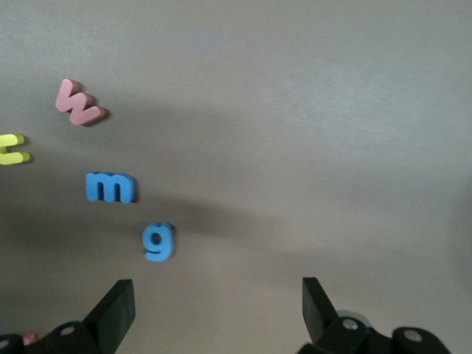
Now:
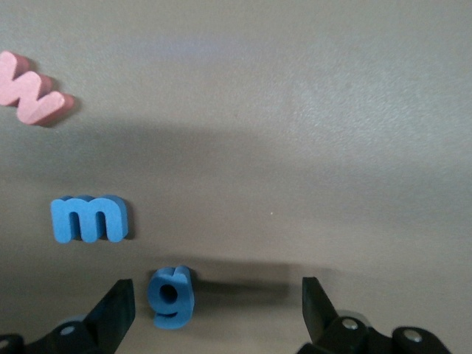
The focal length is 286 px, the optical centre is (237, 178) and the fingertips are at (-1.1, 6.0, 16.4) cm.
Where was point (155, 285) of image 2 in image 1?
[147, 233]
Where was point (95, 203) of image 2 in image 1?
[114, 177]
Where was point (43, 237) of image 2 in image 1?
[79, 196]
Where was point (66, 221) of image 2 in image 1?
[94, 187]
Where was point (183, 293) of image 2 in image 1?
[166, 240]
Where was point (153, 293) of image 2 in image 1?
[145, 237]
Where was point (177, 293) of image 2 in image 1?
[161, 239]
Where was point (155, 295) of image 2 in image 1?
[147, 239]
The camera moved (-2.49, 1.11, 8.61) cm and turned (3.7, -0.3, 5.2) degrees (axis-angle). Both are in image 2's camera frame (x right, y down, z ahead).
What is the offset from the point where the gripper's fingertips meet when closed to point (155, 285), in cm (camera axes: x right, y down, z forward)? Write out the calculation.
Same point in image 1: (147, 233)
Lens distortion: small
With the camera's turn undone = (147, 233) rotated by (-3.7, 0.3, -5.2) degrees = (154, 260)
Disparity in y = 260 − 285 = -25 px
Pixels from centre = 260 − 178 = 82 px
Depth = (focal length × move down − pixels from centre × move ahead) / disparity = (286 × 1.11 − 82 × 8.61) / (-25) = (317.46 − 706.02) / (-25) = -388.56 / (-25) = 15.5 cm
Right of the camera = (x − centre x) × depth / focal length = (155 − 237) × 15.5 / 286 = -4.4 cm
Down from the camera = (y − centre y) × depth / focal length = (285 − 178) × 15.5 / 286 = 5.8 cm
From the fingertips = (right, down, depth) − fingertips = (-4.4, 5.8, 15.5) − (-1.1, 6.0, 16.4) = (-3.3, -0.2, -0.9) cm
Would closing now pinch that exact spot? maybe
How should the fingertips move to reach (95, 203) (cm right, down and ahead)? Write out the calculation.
Same point in image 1: (114, 177)
Lens distortion: small
With the camera's turn undone = (114, 177) rotated by (-3.7, 0.3, -5.2) degrees = (117, 207)
Disparity in x = 117 − 95 = 22 px
Pixels from centre = 117 − 237 = -120 px
Depth = (focal length × move right − pixels from centre × move ahead) / disparity = (286 × (-2.49) − (-120) × 8.61) / 22 = (-712.14 − (-1033.2)) / 22 = 321.06 / 22 = 14.6 cm
Right of the camera = (x − centre x) × depth / focal length = (95 − 237) × 14.6 / 286 = -7.2 cm
Down from the camera = (y − centre y) × depth / focal length = (203 − 178) × 14.6 / 286 = 1.3 cm
From the fingertips = (right, down, depth) − fingertips = (-7.2, 1.3, 14.6) − (-1.1, 6.0, 16.4) = (-6.1, -4.7, -1.8) cm
Would closing now pinch that exact spot? no
